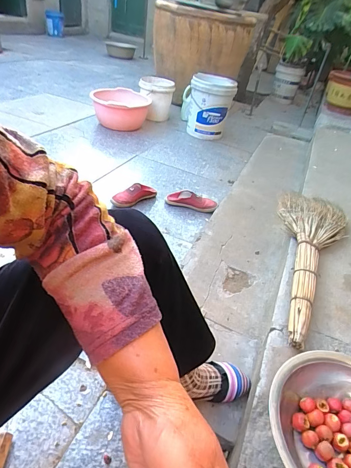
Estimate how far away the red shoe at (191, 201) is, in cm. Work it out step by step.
Edge pixels: (168, 195), (217, 206)
Real size across the view ≈ 23.8 cm
Size in the image = sqrt((217 - 168)^2 + (206 - 195)^2) = 50 px
Focal length ≈ 310 px
Distance = focal length * real size / size in the image = 310 * 23.8 / 50 = 147.6 cm
